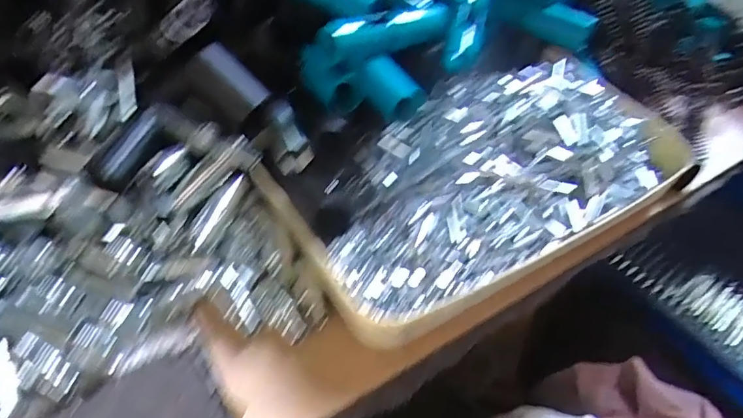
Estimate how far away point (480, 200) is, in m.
0.370
